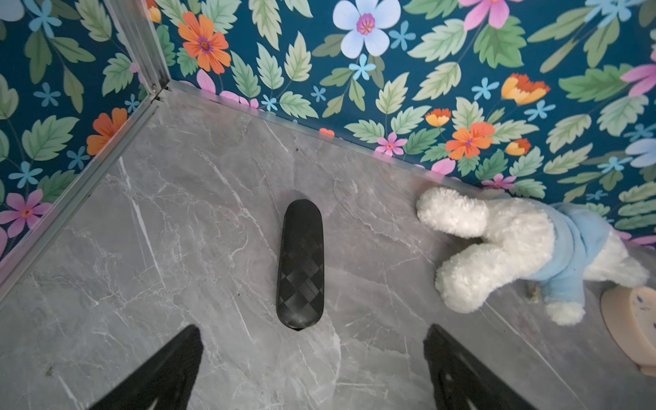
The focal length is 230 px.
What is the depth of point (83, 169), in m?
0.33
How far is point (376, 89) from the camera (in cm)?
37.3
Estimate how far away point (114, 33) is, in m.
0.35
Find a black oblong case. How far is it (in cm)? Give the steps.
Position in the image: (300, 264)
Opposite edges: (278, 263), (324, 266)
Size in pixels = sqrt((324 - 278)^2 + (266 - 263)^2) = 46 px
Physical size ≈ 6.1 cm
Distance from the camera = focal length * physical size / size in pixels = 230 * 6.1 / 46 = 30.5 cm
